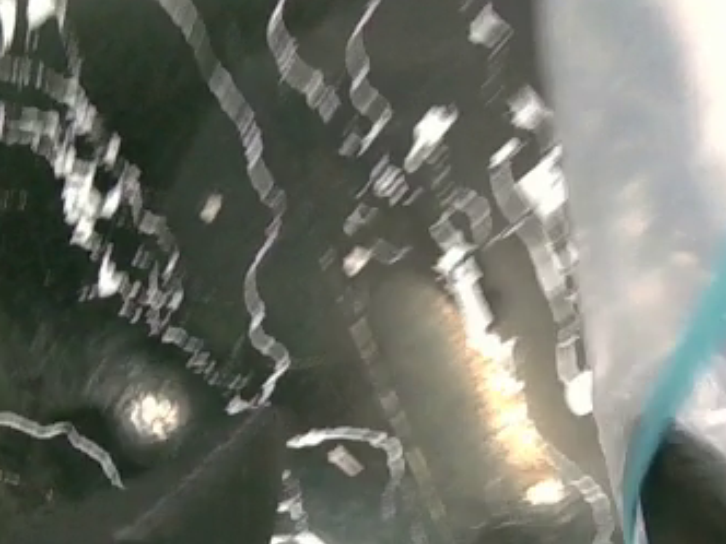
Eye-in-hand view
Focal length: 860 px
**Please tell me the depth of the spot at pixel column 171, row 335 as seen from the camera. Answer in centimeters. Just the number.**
26.0

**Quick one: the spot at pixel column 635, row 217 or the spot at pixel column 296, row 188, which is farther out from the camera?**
spot at pixel column 635, row 217

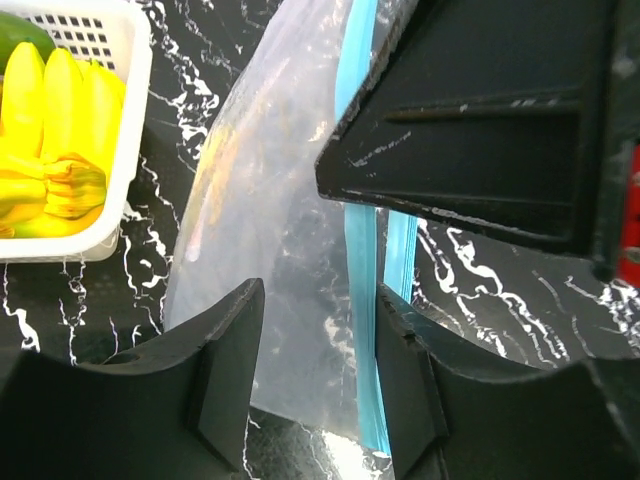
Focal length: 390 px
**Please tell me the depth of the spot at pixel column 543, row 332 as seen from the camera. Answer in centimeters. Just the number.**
39.7

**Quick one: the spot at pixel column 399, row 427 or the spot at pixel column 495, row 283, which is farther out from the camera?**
spot at pixel column 495, row 283

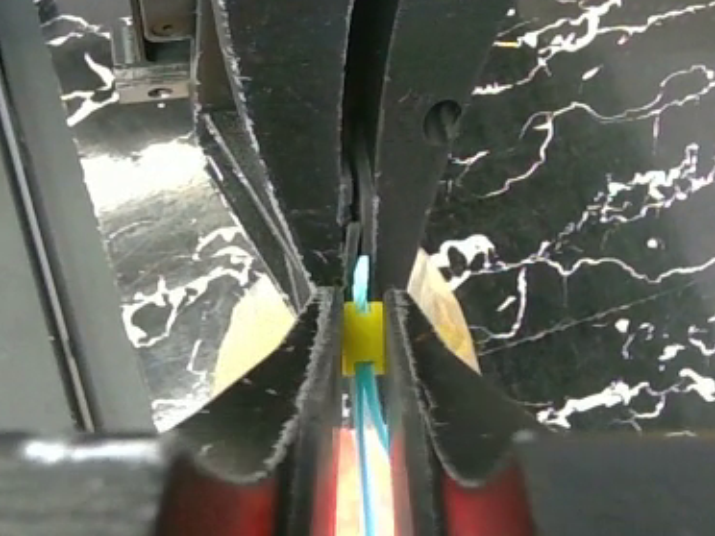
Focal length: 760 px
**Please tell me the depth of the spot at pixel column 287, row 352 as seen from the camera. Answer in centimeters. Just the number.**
11.0

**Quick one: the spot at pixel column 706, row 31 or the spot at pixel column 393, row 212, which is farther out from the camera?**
spot at pixel column 706, row 31

